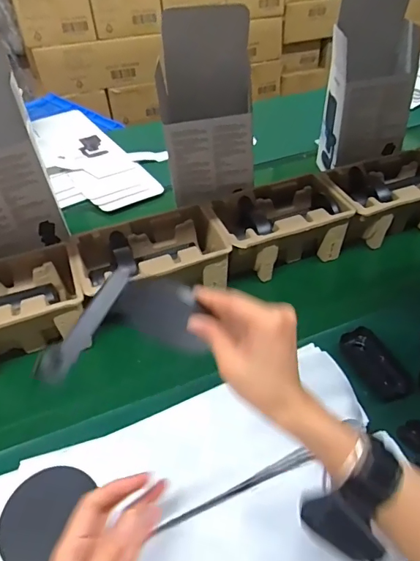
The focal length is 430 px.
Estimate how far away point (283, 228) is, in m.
0.709
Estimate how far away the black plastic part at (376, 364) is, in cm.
59.6
